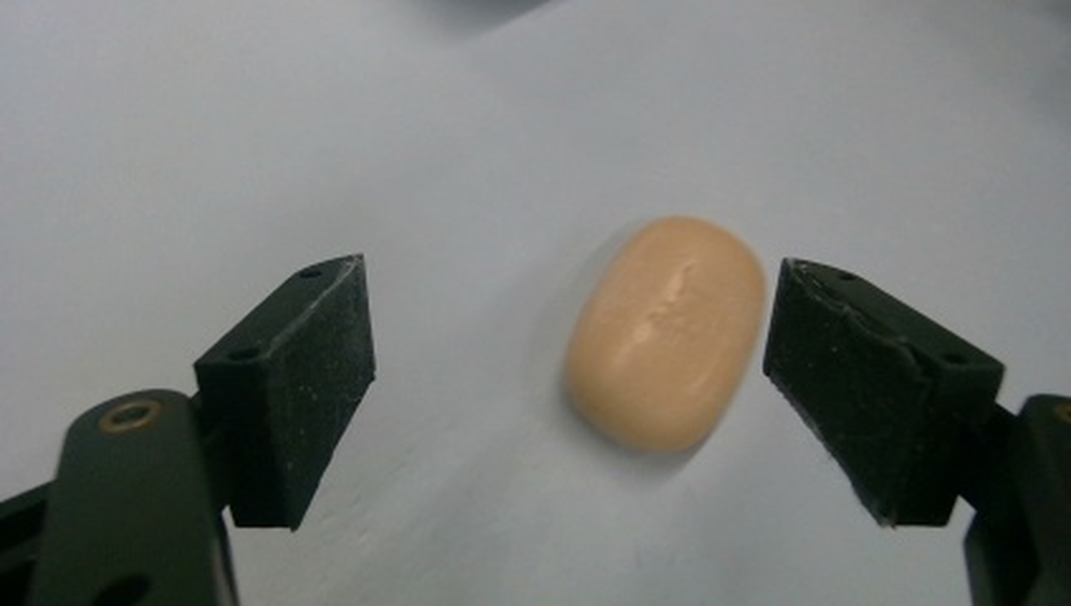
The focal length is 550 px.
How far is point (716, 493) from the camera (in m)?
0.18
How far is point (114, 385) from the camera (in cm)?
17.9
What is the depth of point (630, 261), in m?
0.20
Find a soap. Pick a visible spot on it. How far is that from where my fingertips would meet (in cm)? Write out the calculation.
Where the fingertips would meet: at (559, 279), depth ≈ 10.8 cm
Soap: at (663, 332), depth ≈ 18.2 cm
Ahead = object depth - fingertip depth = 18.2 - 10.8 = 7.4 cm
Right of the fingertips ≈ 3.8 cm
Down from the fingertips ≈ 1.4 cm
Distance = √(ahead² + right² + down²) = √(7.4² + 3.8² + 1.4²) = 8.4 cm
